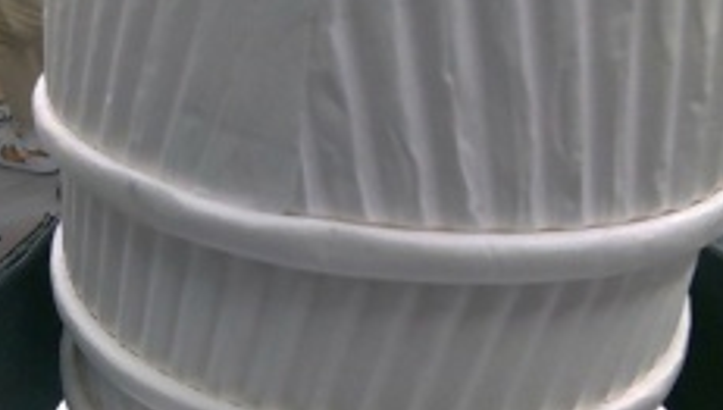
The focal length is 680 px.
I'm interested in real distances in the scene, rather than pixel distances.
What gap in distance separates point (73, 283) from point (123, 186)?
0.018 meters

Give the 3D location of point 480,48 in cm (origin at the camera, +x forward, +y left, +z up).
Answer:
(4.0, -0.7, 0.9)

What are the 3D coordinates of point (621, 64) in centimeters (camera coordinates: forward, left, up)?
(4.3, -1.5, 0.8)

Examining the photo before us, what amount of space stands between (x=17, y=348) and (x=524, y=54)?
0.217 feet

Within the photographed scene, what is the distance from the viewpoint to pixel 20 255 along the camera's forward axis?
0.080m

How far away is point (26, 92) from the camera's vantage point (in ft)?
6.253

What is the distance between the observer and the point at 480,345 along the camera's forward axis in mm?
47

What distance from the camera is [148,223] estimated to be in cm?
4.6

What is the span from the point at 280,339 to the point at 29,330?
0.048 meters

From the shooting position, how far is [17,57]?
1.826 m

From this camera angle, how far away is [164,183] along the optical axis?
45 mm

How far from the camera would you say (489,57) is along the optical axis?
0.134 feet

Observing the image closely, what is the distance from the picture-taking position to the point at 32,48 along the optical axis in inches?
71.13

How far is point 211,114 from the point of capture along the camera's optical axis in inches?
1.68

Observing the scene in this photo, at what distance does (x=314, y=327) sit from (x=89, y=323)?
23mm

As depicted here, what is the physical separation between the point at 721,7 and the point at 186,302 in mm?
40

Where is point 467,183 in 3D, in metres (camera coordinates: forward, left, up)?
(0.043, -0.006, 0.001)
